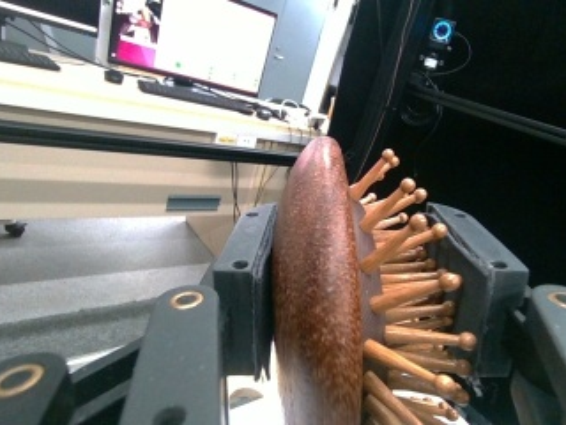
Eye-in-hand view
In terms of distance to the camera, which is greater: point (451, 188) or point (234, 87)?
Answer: That's point (234, 87).
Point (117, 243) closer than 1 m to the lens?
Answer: No
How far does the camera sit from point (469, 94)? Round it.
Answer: Roughly 1.2 m.
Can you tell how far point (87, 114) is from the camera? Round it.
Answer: About 1.1 m from the camera.
